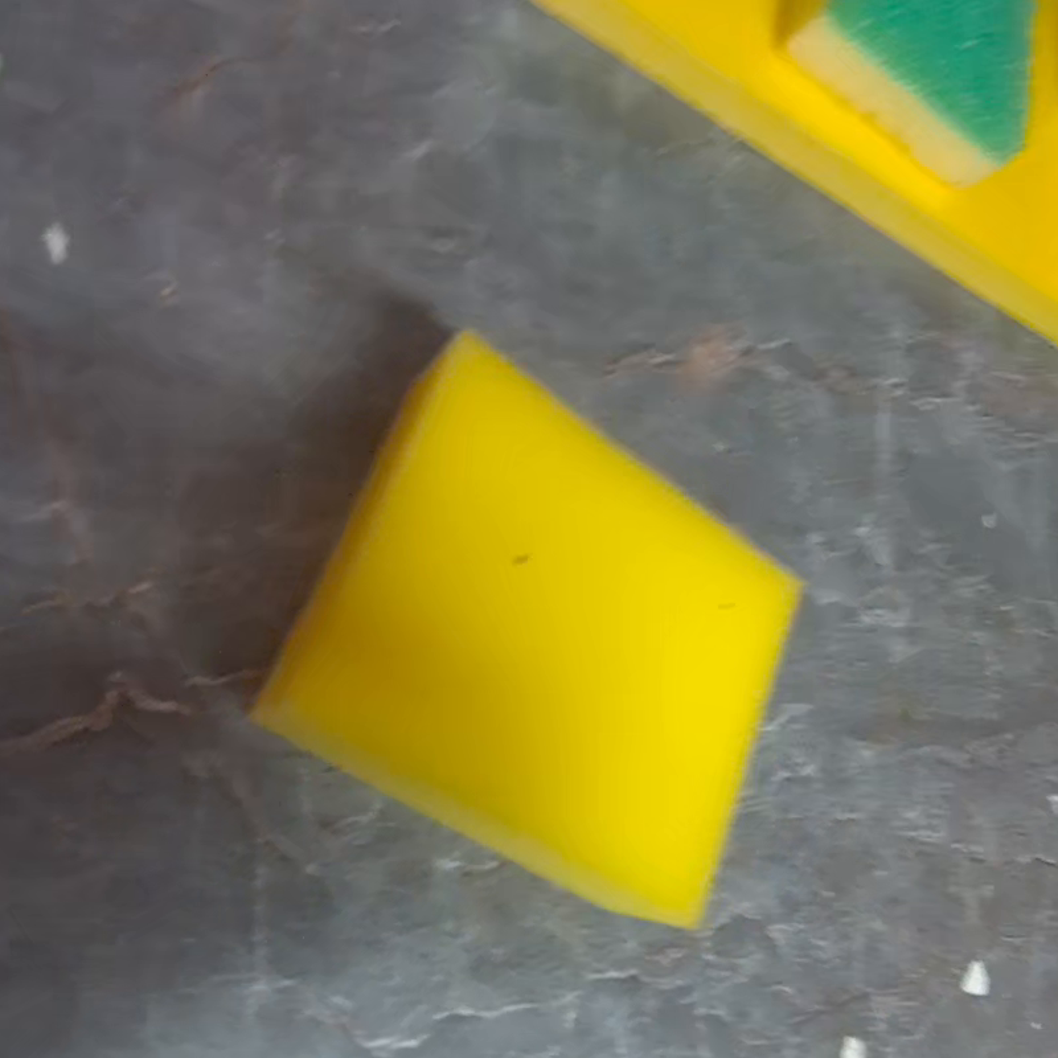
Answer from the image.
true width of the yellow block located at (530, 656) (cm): 9
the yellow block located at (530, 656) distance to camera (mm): 153
